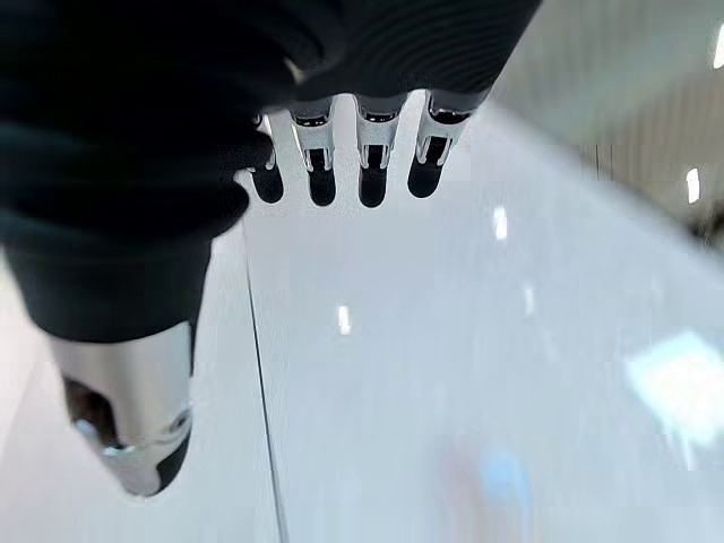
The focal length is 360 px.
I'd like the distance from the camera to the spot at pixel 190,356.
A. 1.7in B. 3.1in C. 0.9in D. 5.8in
B.
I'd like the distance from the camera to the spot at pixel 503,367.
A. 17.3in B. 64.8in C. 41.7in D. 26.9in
A.
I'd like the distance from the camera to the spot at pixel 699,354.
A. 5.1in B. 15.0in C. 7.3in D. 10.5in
B.
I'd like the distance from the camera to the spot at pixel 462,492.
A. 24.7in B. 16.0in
B.
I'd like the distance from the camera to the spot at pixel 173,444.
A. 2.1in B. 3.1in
B.
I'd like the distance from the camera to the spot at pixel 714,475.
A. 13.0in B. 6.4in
A.
